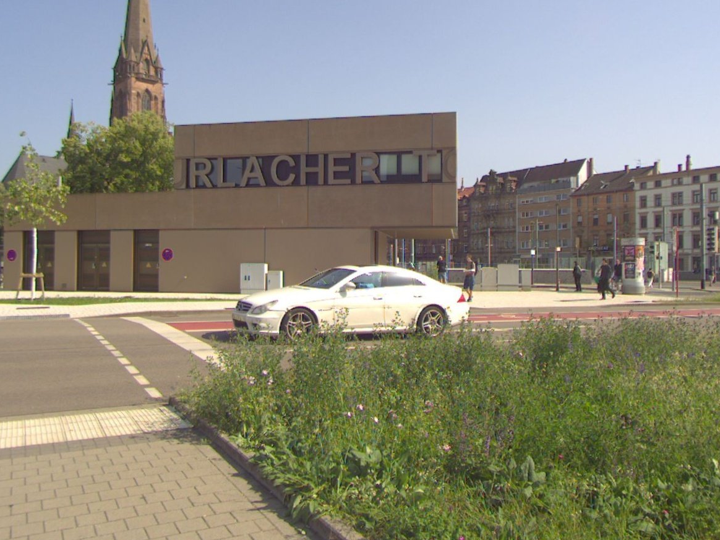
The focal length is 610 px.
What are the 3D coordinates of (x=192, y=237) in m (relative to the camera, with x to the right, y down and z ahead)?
(-7.72, -1.42, 27.60)

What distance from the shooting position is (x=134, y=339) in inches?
408

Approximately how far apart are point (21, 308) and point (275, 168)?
1331 cm

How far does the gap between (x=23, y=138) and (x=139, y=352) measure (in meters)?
16.2

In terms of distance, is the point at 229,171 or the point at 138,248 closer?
the point at 138,248

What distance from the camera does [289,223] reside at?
26892 millimetres

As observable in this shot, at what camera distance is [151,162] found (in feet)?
237

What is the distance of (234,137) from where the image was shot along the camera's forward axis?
89.4ft

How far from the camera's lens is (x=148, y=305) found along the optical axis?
16854mm

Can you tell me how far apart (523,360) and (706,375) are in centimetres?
196

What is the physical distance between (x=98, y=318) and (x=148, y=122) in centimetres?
6585

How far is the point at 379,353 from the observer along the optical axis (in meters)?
6.61

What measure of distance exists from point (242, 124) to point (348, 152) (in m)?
4.99

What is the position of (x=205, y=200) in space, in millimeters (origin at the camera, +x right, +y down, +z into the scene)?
(-7094, -3052, 27501)

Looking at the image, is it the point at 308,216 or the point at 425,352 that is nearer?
the point at 425,352

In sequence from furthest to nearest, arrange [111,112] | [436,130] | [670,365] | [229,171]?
[111,112] > [229,171] > [436,130] > [670,365]

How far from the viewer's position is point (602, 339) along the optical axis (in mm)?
7981

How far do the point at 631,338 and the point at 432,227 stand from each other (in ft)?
69.4

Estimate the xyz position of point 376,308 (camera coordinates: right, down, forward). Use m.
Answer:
(0.29, 0.69, 11.58)

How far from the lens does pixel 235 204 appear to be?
2730 cm

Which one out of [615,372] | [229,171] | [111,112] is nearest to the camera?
[615,372]

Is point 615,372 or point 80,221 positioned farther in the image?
point 80,221

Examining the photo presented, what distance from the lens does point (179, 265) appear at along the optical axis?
2776cm
